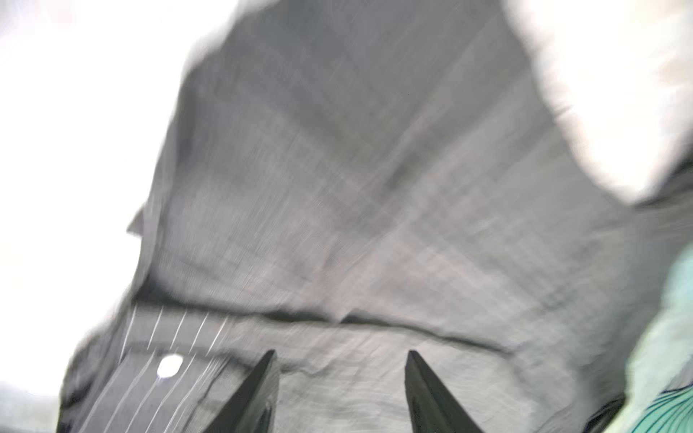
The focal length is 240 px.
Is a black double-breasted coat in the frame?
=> no
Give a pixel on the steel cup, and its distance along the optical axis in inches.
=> I don't see the steel cup anywhere in the frame.
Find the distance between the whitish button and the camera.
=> It's roughly 6.6 inches from the lens.
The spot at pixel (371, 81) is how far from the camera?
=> It's roughly 6.1 inches from the lens.
